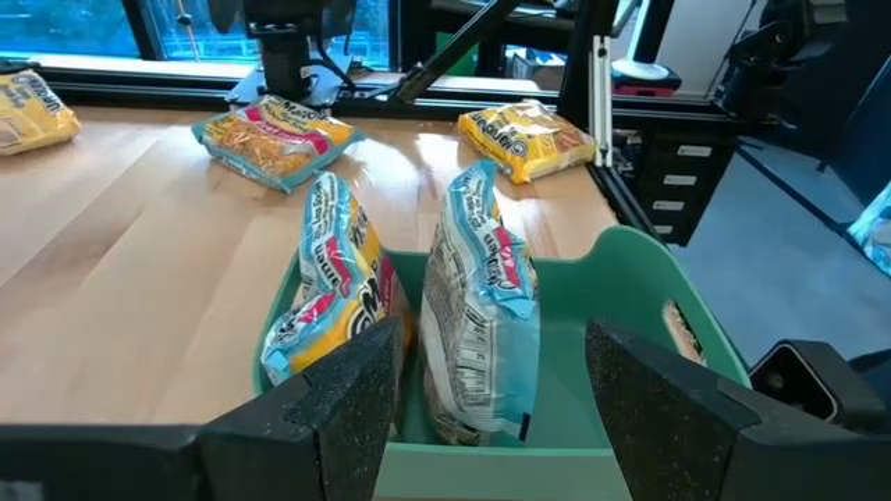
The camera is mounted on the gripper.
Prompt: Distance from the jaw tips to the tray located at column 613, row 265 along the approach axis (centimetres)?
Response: Approx. 16.5 cm

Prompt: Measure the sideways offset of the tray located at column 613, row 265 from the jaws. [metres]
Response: Right 0.091 m

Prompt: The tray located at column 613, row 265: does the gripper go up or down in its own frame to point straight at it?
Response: Down

